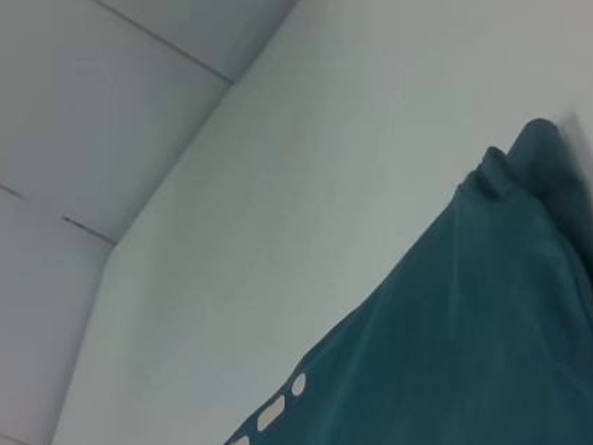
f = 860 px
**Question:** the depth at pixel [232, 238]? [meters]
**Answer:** About 0.831 meters from the camera.

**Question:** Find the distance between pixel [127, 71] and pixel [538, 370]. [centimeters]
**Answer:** Around 89.4 centimeters, point to point.

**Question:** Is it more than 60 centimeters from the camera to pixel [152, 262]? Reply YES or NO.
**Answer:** YES

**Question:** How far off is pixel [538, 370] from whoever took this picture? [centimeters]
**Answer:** It's roughly 33.1 centimeters from the lens.

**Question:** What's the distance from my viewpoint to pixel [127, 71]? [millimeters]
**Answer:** Looks like 1129 millimeters.

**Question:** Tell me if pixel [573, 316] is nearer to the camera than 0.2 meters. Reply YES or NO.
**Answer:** NO

